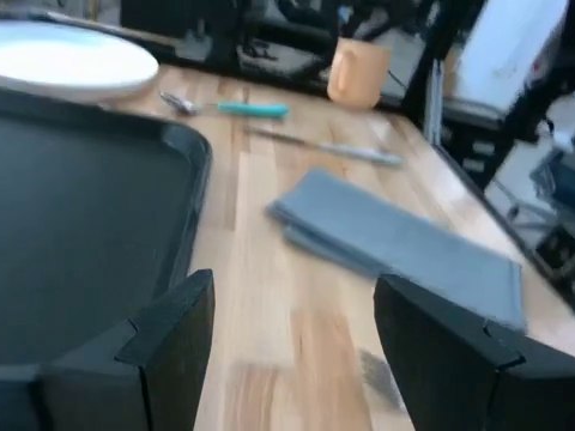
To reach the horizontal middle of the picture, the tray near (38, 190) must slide right.
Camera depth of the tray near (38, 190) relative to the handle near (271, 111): closer.
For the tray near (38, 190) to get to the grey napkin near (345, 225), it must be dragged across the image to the right.
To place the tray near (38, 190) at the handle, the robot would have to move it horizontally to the right in the image.
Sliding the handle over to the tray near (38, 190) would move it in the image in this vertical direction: down.
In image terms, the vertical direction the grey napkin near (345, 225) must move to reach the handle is up.
